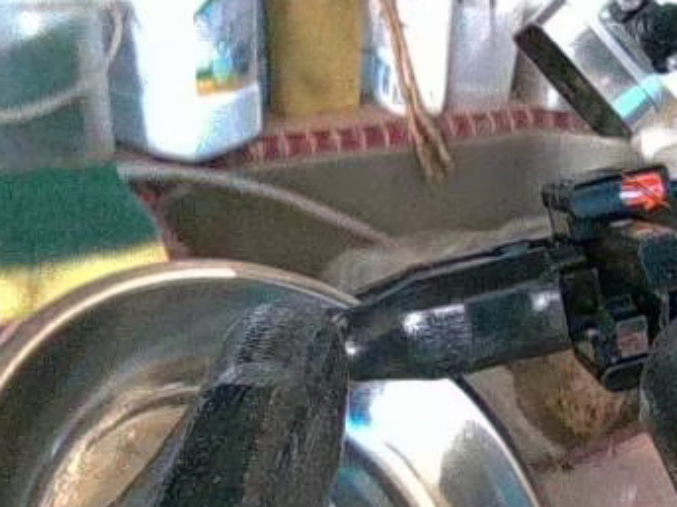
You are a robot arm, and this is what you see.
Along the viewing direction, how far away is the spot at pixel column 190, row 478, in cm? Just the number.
6.7
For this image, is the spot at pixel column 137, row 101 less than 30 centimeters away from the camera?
no
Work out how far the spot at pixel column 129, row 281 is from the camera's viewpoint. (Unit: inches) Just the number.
8.2
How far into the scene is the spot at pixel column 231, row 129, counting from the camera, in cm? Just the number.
50.3
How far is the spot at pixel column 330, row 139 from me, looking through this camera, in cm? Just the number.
55.8
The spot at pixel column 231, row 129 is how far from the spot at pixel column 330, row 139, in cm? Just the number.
8.0
